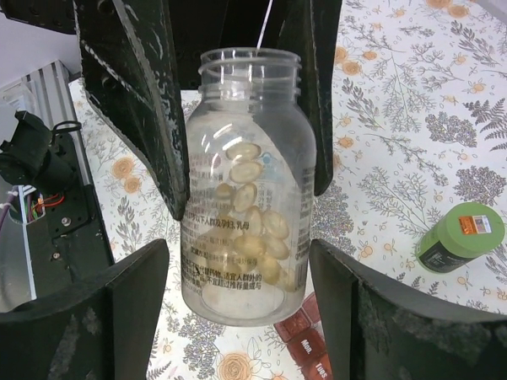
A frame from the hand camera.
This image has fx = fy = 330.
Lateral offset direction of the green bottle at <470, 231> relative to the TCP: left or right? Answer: Right.
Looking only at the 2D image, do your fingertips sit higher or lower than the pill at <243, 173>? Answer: Lower.
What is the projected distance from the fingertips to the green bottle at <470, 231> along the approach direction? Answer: ~9.7 centimetres.
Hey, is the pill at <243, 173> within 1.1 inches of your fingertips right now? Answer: Nope.
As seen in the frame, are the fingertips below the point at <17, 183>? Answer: Yep.
